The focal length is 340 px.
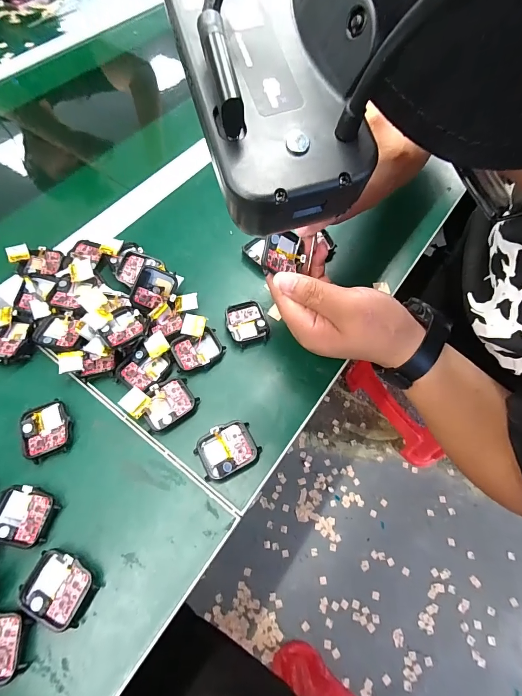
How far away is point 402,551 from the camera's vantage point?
34.39 inches

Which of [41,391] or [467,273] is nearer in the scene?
[41,391]

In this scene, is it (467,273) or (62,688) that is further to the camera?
(467,273)

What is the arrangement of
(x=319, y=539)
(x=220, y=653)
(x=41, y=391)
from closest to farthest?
(x=41, y=391) → (x=220, y=653) → (x=319, y=539)

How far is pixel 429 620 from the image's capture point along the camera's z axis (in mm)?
810

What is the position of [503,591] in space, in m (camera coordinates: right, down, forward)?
(0.579, 0.579, 0.841)

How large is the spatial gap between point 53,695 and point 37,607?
0.050 m

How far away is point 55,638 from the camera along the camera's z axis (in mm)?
228

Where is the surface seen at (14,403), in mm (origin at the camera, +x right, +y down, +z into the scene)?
(-217, 48, 302)

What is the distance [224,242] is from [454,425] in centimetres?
29.9

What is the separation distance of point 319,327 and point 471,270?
22.7 cm

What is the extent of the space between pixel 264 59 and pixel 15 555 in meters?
0.329

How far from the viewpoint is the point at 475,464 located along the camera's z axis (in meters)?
0.330

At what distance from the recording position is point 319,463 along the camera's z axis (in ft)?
3.194

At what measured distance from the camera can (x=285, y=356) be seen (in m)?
0.331

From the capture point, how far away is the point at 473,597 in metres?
0.836

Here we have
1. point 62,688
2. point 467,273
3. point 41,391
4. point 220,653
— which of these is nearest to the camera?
point 62,688

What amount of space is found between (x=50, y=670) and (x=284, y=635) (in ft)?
2.458

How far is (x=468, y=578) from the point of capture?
0.853 meters

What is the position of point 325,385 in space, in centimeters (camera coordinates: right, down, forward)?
(5.9, 3.4, 31.4)

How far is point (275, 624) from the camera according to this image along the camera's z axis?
0.804 m

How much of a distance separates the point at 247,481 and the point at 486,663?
930 millimetres

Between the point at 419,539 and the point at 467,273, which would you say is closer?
the point at 467,273
